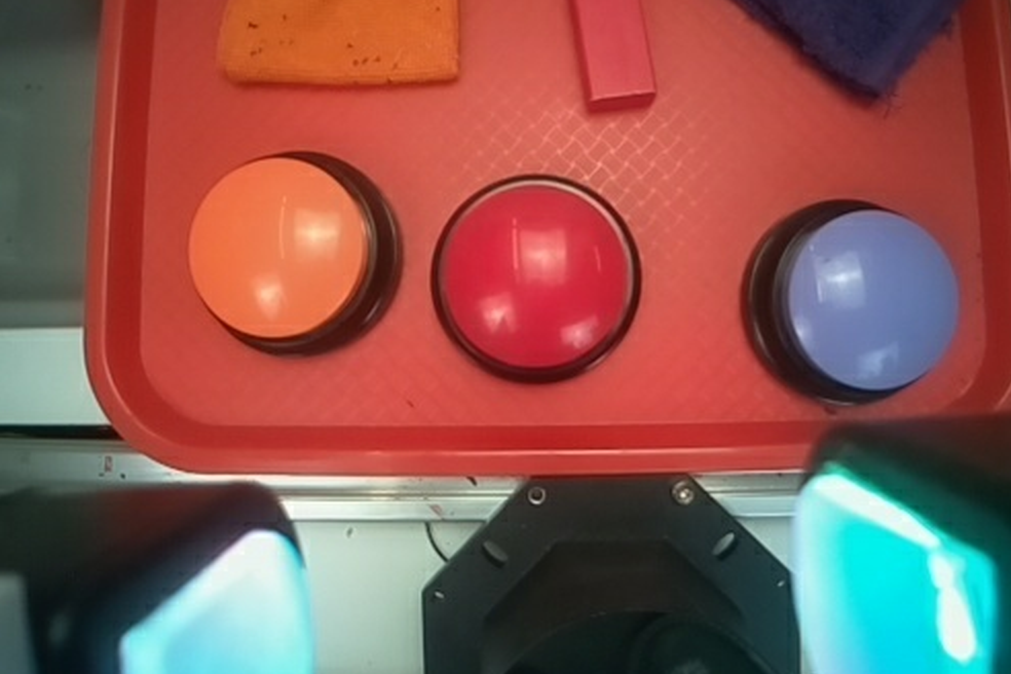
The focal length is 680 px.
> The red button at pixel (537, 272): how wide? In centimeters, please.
7.8 centimeters
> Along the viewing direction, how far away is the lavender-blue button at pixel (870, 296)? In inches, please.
10.2 inches
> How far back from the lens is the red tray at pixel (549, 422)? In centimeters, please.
28.4 centimeters
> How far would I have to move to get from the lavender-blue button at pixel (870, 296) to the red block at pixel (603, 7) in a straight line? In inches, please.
6.3 inches
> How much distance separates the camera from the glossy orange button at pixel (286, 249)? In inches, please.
10.1 inches
